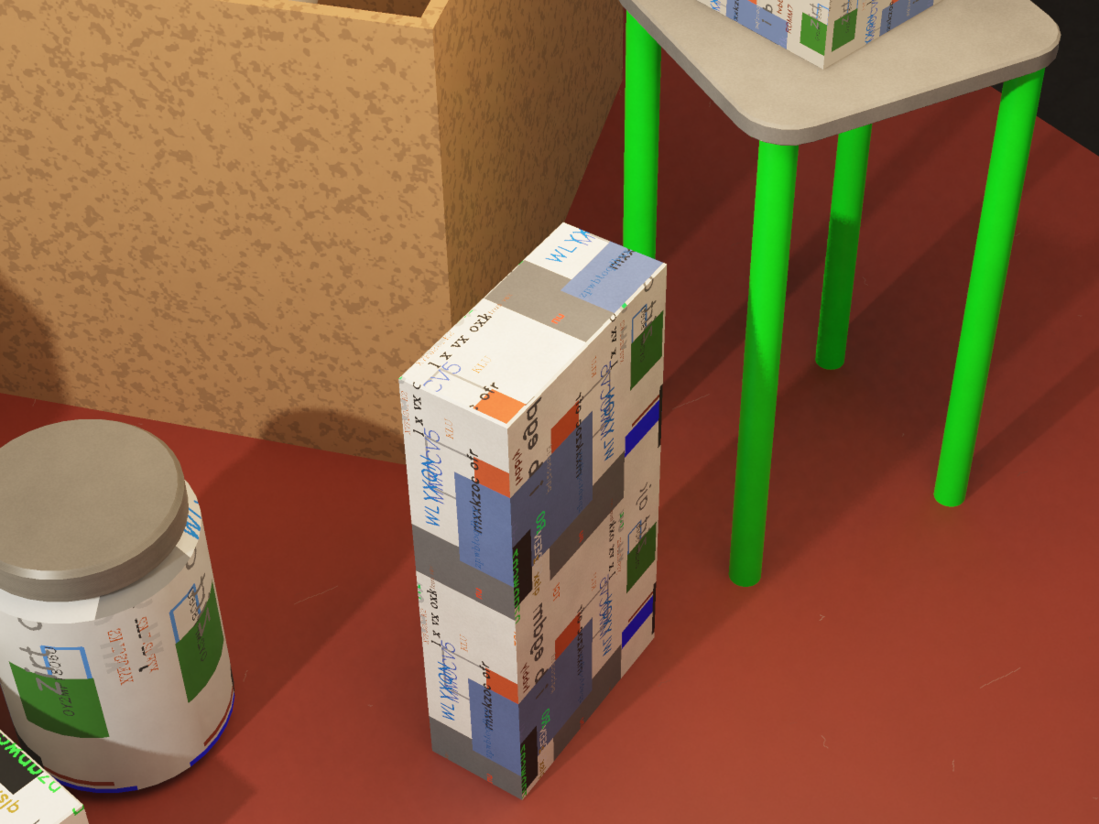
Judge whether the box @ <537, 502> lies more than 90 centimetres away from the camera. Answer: no
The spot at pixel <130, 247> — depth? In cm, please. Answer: 80.5 centimetres
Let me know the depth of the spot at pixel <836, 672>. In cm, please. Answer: 76.7 centimetres
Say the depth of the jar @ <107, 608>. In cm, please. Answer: 66.1 centimetres
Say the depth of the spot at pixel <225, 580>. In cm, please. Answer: 80.6 centimetres
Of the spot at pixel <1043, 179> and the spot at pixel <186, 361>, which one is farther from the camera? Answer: the spot at pixel <1043, 179>
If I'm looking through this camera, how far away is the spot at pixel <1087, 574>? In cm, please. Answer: 80.1 centimetres
